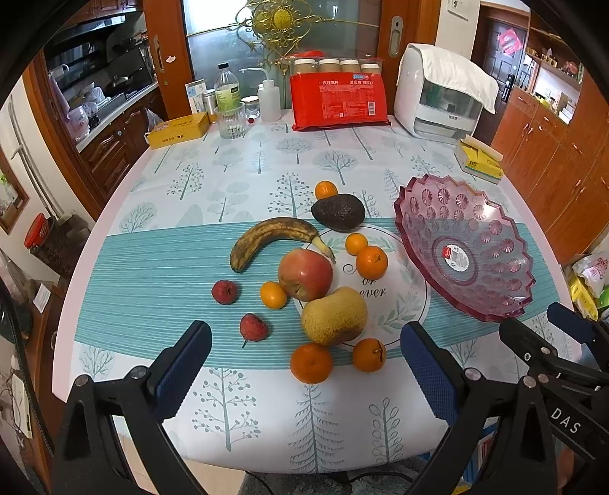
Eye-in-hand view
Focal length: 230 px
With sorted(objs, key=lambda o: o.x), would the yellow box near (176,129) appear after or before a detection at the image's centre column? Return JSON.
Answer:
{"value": "before"}
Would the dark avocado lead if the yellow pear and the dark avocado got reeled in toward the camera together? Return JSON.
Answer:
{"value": "no"}
